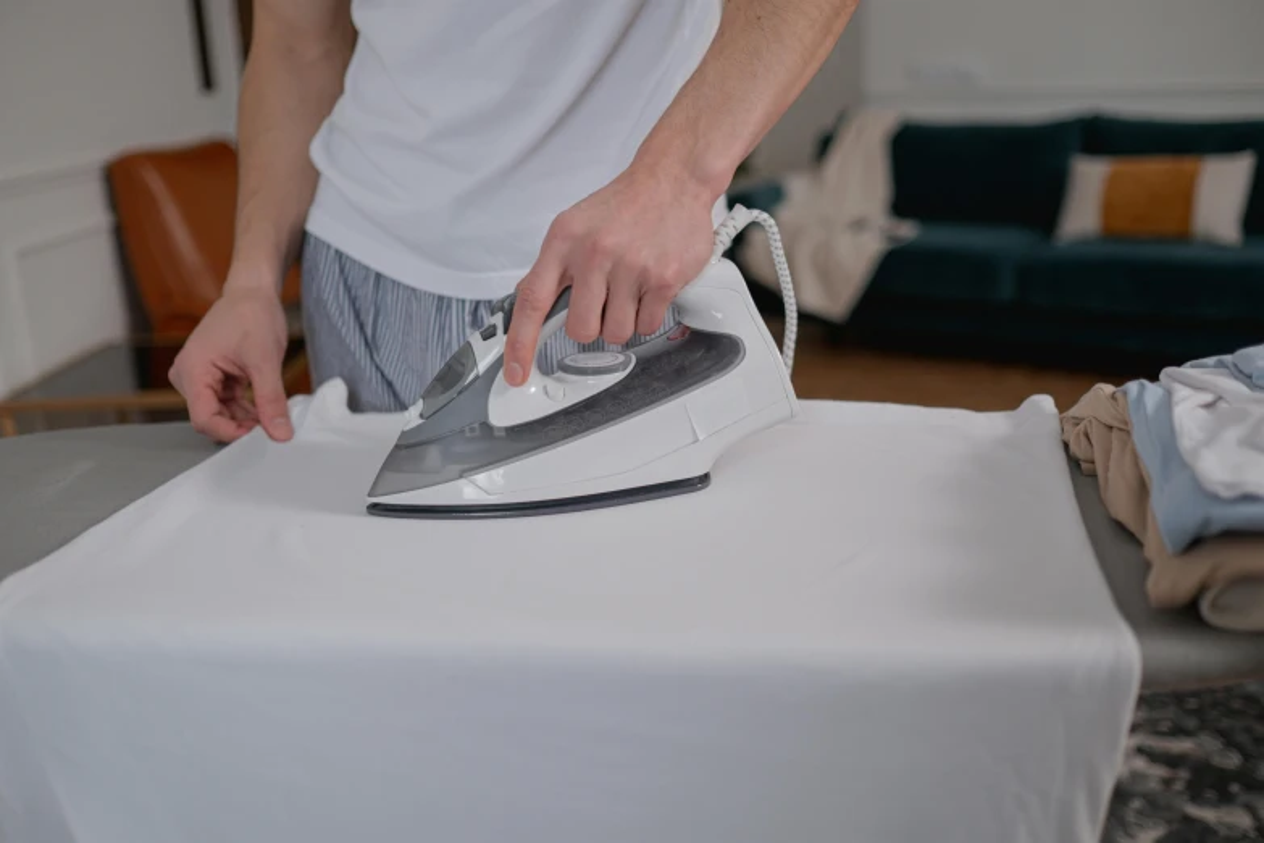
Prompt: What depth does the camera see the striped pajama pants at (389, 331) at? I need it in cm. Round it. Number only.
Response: 163

